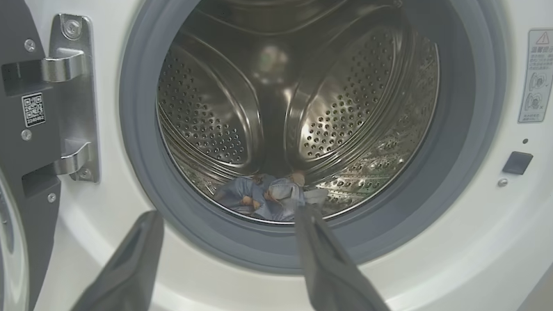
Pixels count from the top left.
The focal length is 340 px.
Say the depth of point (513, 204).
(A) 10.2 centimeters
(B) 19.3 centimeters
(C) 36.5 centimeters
C

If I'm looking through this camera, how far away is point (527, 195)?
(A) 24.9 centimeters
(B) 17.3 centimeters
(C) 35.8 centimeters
C

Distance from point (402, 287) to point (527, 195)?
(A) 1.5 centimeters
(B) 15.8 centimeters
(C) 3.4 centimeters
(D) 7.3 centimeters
B

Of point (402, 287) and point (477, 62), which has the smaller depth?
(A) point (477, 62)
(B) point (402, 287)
A

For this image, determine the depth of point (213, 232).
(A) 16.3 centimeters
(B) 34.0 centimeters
B

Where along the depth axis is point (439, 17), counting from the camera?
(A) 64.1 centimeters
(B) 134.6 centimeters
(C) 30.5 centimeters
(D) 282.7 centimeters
C

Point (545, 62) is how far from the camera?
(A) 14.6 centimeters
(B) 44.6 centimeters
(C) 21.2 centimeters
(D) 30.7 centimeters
D

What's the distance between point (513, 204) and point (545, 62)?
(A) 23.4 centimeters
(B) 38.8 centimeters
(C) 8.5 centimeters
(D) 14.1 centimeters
D

